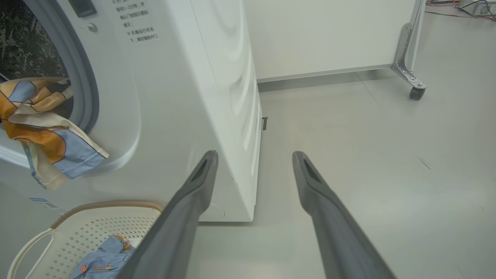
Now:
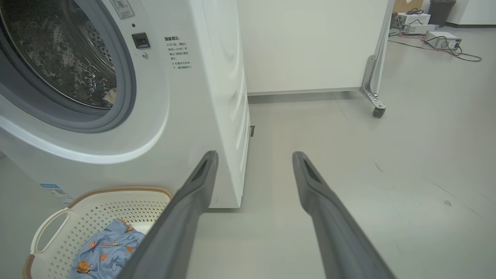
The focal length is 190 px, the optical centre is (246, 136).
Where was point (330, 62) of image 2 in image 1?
[355, 35]
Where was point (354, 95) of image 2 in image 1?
[384, 74]
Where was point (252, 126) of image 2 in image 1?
[264, 118]
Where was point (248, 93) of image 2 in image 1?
[260, 79]
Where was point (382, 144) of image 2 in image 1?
[426, 132]
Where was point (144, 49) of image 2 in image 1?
[90, 17]
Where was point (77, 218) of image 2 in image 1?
[64, 238]
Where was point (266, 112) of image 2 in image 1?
[280, 101]
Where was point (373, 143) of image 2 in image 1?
[415, 131]
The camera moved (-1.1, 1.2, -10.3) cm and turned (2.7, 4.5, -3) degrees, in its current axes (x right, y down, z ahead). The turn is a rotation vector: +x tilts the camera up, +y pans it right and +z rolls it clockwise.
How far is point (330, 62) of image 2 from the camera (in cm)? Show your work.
In image 1: (355, 35)
Lens distortion: small
Corrected for the turn = (355, 35) rotated by (-2.7, -4.5, 3) degrees = (338, 55)
Parallax in x = 338 - 330 = 8 px, too small to triangulate
Estimated depth ≈ 81.4 cm
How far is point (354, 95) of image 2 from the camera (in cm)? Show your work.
In image 1: (384, 74)
Lens distortion: small
Corrected for the turn = (384, 74) rotated by (-2.7, -4.5, 3) degrees = (363, 93)
Parallax in x = 363 - 354 = 9 px, too small to triangulate
Estimated depth ≈ 96.1 cm
